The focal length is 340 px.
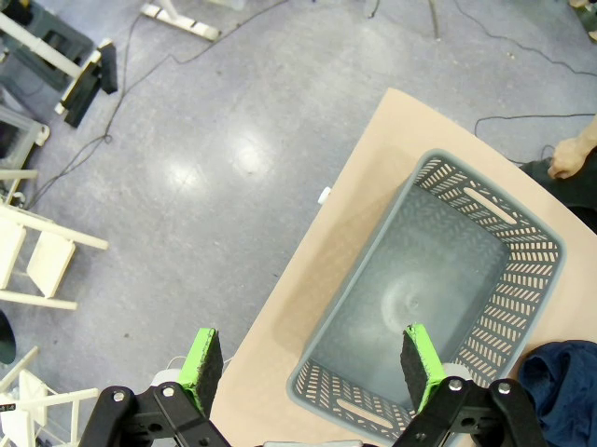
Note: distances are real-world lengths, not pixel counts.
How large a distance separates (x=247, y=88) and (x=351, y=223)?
1.101 m

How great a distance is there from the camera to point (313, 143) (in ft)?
4.310

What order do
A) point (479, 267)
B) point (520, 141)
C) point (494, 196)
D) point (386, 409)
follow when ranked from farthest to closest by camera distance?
point (520, 141) > point (479, 267) > point (386, 409) > point (494, 196)

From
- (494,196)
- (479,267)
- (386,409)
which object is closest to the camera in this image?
(494,196)

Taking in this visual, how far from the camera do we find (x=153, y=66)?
136.4 cm

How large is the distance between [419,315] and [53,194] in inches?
66.77

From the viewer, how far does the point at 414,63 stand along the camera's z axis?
1307mm

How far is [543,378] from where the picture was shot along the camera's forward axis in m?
0.373

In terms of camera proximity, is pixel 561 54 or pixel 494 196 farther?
pixel 561 54

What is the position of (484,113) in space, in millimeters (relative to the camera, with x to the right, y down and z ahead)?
(819, -501, 1285)

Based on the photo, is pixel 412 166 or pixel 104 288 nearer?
pixel 412 166

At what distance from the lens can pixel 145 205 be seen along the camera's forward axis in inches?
52.81

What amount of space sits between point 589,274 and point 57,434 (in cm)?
243.4

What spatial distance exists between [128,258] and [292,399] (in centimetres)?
126.0

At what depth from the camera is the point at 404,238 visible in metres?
0.438

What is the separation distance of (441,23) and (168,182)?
1456 millimetres

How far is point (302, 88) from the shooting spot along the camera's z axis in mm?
1325

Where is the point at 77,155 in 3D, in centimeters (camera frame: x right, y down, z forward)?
(-107.1, -34.4, 136.8)

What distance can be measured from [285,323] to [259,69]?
1.210 metres

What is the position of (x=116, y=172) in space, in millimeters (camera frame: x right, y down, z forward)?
(-822, -240, 1355)

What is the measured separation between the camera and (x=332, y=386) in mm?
389

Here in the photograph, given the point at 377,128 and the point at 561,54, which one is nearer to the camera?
the point at 377,128

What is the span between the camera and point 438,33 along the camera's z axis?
1.300 metres
